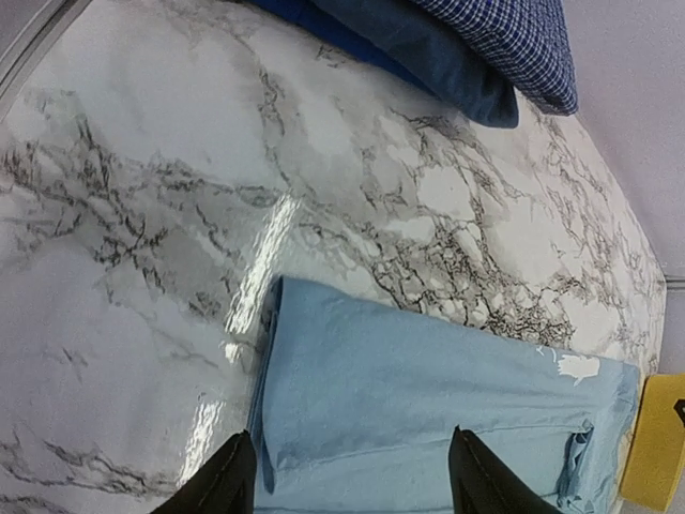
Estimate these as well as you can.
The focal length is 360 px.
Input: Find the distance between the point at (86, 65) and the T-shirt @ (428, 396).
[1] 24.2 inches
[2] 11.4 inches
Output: [2] 11.4 inches
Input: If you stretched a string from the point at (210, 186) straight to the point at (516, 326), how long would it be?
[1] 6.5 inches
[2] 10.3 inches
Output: [2] 10.3 inches
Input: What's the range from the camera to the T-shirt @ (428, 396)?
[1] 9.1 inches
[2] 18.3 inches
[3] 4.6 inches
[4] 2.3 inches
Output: [1] 9.1 inches
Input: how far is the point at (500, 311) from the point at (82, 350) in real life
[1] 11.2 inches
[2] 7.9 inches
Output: [1] 11.2 inches
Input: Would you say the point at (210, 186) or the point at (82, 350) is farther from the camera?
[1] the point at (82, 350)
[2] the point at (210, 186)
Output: [2] the point at (210, 186)
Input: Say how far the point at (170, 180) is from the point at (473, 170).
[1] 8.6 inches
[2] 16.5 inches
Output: [1] 8.6 inches
